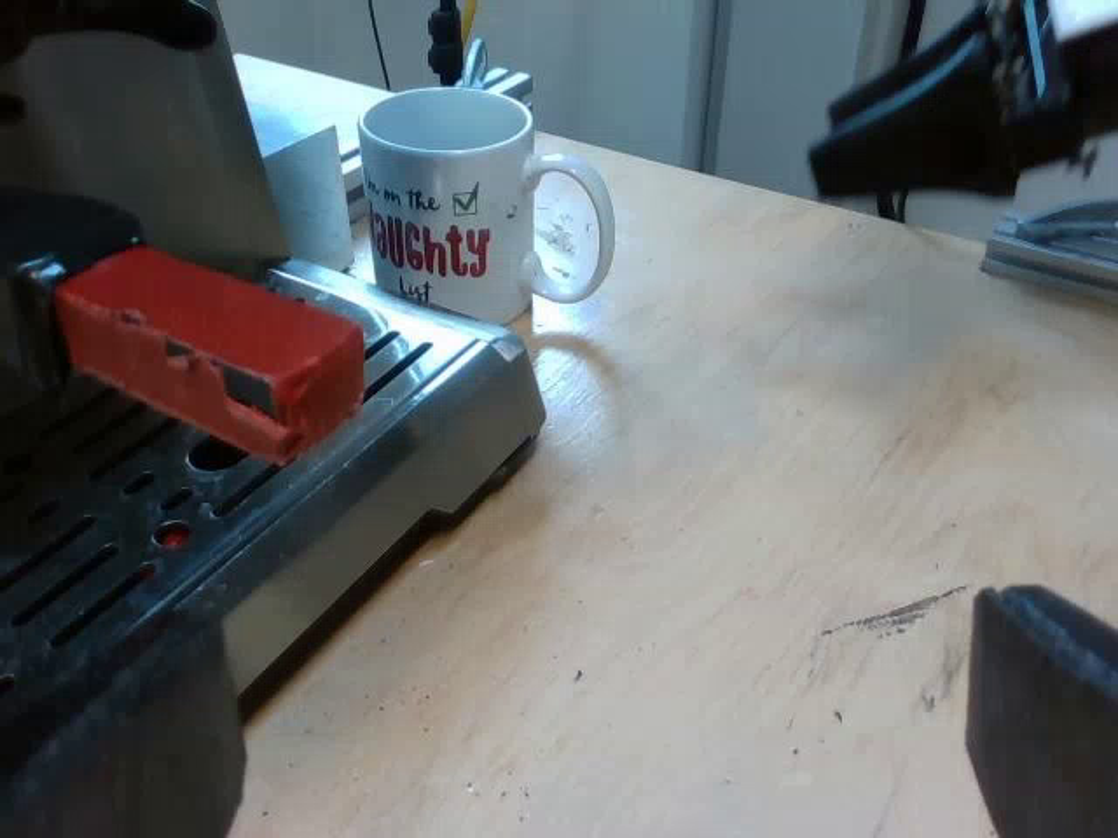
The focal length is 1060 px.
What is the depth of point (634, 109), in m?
1.39
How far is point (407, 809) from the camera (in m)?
0.32
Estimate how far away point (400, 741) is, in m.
0.33
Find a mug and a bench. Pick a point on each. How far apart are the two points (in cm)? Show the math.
Mug: at (458, 196), depth: about 47.7 cm
Bench: at (750, 508), depth: about 42.6 cm
Difference across the image: about 18.5 cm
Depth difference = 47.7 - 42.6 = 5.1 cm
Straight-line distance = sqrt(difference across the image^2 + depth difference^2) = sqrt(18.5^2 + 5.1^2) = 19.2 cm
